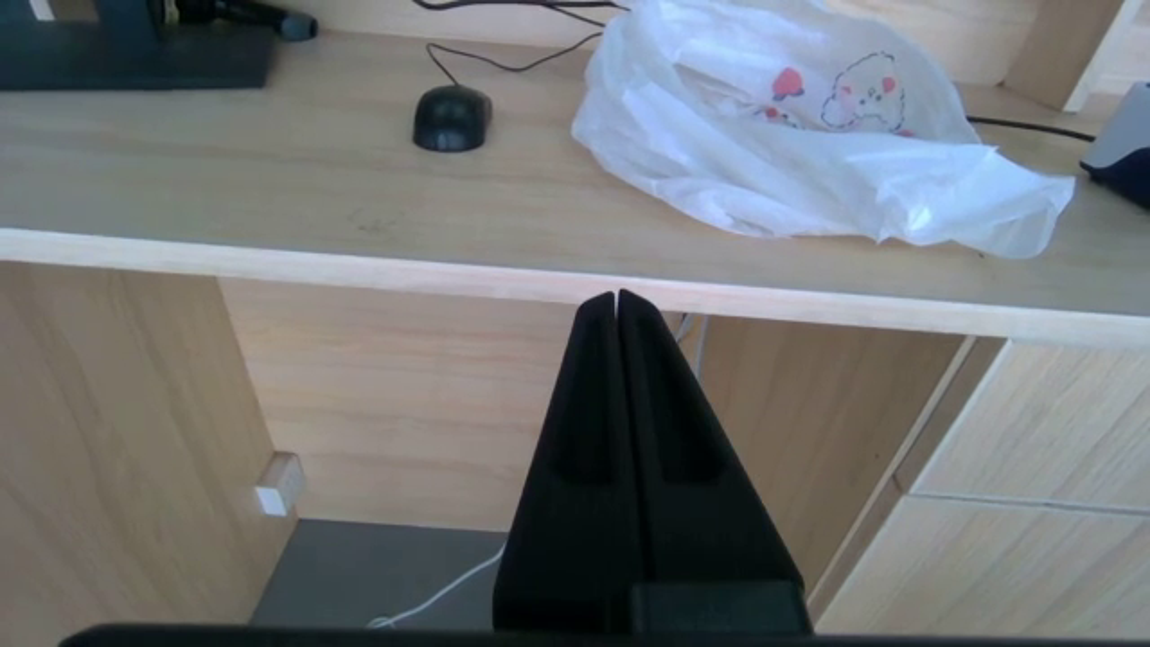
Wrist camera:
Which image half, right or left, should the arm drop a lid in so it is on the other side from the bag @ x=836, y=151? left
Taking max over x of the image's centre point and the bag @ x=836, y=151, which would be picked, the centre or the object? the object
